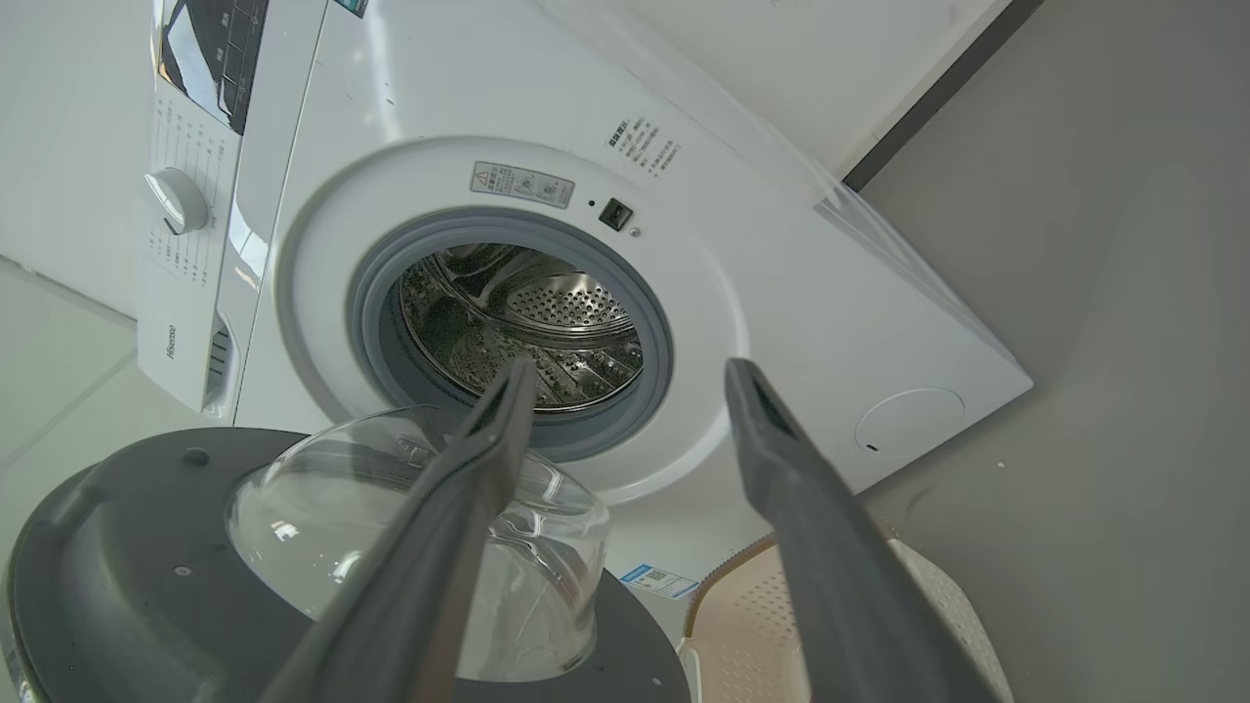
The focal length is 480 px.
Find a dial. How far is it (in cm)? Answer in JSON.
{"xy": [180, 203], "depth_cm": 40.6}
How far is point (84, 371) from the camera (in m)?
1.079
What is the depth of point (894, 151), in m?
0.892
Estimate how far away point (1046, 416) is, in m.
0.492
